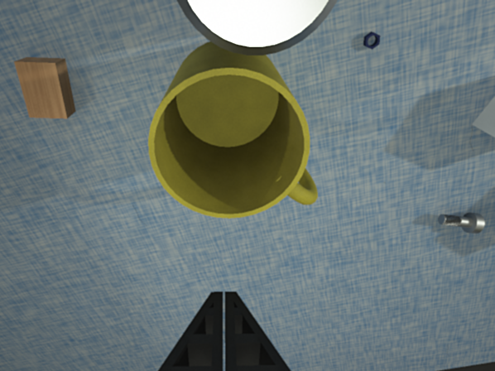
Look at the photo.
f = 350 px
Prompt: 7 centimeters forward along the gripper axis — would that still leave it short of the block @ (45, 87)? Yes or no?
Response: Yes.

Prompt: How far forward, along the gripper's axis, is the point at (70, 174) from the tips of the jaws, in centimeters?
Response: 17.9

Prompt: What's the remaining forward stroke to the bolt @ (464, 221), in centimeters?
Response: 16.6

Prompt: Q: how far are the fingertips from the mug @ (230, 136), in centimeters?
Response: 17.5

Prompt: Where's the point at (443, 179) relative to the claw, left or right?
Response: right

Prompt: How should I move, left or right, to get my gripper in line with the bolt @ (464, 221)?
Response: right

